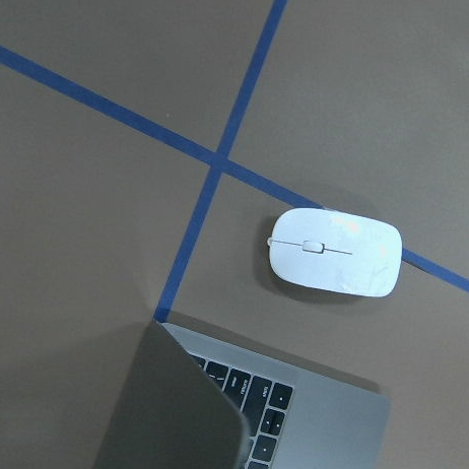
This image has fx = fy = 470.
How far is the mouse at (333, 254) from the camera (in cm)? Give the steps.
Real size ~ 5.6 cm
Endpoints: (327, 289), (341, 212)
Size in the image = sqrt((341 - 327)**2 + (289 - 212)**2) = 78 px
Distance = focal length * real size / size in the image = 470 * 5.6 / 78 = 33.7 cm
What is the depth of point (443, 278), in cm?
39.4
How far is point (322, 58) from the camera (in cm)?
36.2
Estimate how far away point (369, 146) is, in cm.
37.6
